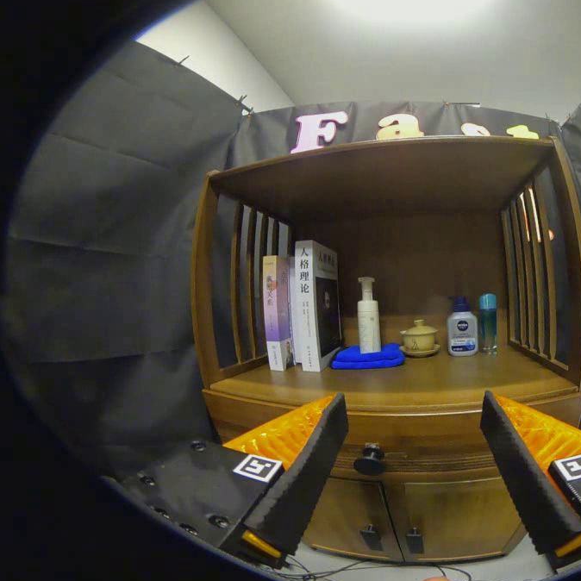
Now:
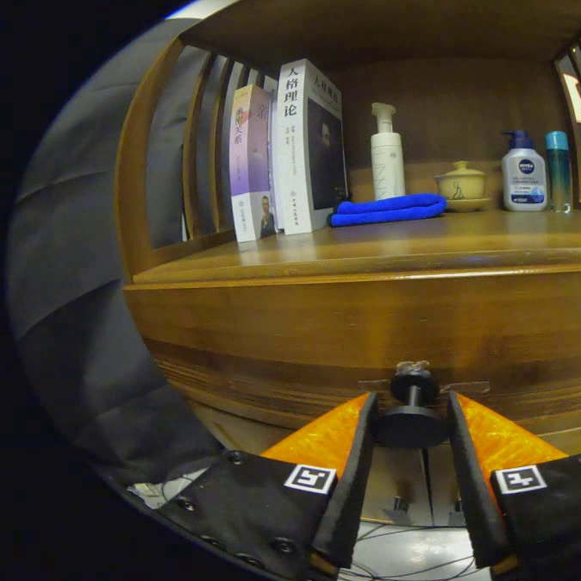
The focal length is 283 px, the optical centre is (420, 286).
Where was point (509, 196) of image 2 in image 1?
[451, 346]
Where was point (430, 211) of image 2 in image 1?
[394, 362]
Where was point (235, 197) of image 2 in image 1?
[269, 342]
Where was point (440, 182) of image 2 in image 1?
[403, 337]
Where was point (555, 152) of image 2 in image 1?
[485, 311]
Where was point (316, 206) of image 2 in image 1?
[322, 353]
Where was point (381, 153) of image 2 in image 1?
[364, 317]
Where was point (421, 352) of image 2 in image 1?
[377, 446]
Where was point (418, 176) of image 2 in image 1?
[390, 327]
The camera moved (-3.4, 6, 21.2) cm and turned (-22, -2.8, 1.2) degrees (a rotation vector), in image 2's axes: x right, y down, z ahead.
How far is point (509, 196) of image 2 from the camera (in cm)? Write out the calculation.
Match in image 1: (451, 346)
Lens distortion: too large to triangulate
Estimated depth ≈ 36.2 cm
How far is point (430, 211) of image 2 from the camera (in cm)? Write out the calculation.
Match in image 1: (394, 362)
Lens distortion: too large to triangulate
Estimated depth ≈ 31.0 cm
